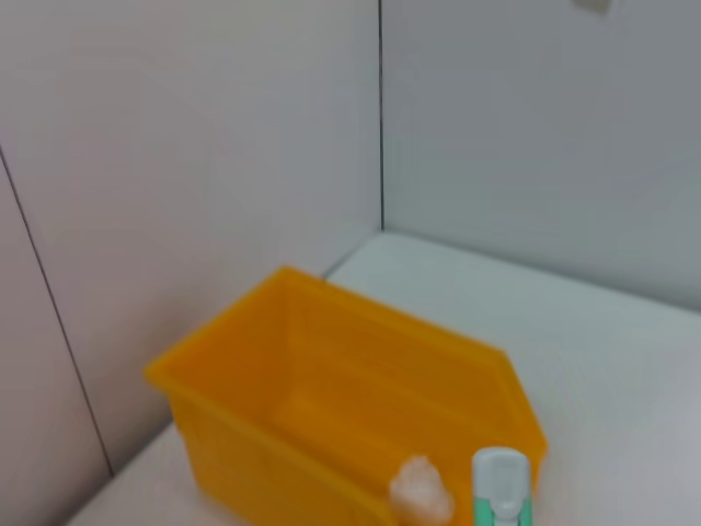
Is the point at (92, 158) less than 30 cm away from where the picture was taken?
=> No.
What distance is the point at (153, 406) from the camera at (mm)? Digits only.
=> 549
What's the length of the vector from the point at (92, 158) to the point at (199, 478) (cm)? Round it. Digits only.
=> 23
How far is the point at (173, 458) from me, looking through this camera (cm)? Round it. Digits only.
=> 51
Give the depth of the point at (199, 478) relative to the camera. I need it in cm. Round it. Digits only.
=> 47
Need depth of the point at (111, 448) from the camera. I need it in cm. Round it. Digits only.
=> 52
